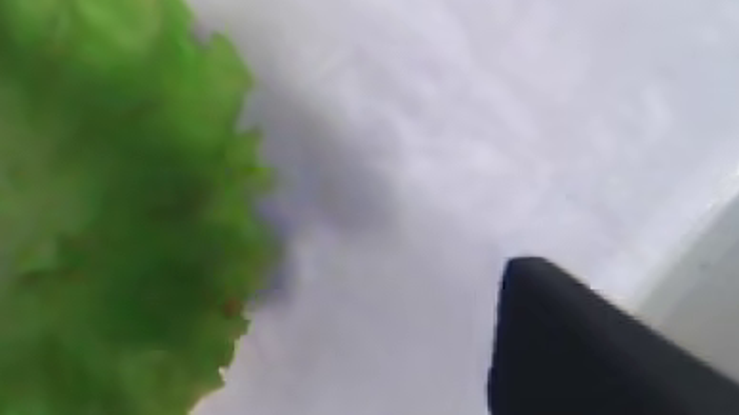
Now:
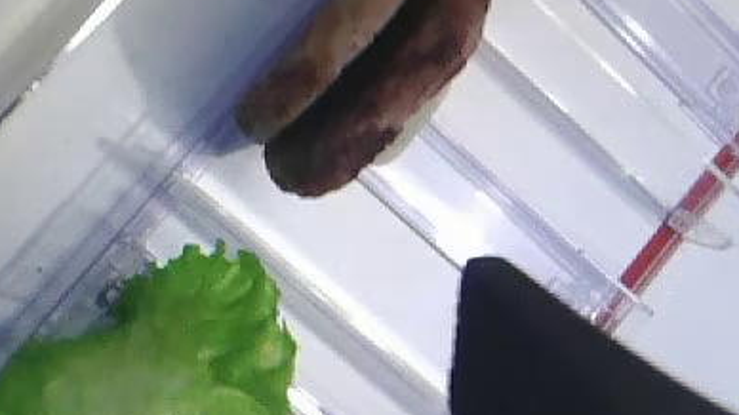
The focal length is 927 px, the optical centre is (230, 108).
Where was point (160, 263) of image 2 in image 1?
out of view
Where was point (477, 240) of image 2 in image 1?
out of view
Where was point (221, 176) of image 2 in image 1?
out of view
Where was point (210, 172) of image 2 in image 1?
out of view
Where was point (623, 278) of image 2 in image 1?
out of view
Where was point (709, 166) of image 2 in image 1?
out of view
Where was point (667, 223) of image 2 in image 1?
out of view
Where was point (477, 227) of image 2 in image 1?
out of view
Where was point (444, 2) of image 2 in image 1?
out of view
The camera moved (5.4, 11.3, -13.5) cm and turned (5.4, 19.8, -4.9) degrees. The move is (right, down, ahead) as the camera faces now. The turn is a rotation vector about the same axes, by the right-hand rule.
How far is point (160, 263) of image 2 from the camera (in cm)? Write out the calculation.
Match in image 1: out of view, so can't triangulate
Depth ≈ 32.5 cm
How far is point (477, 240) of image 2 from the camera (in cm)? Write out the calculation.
Match in image 1: out of view, so can't triangulate
Depth ≈ 34.9 cm
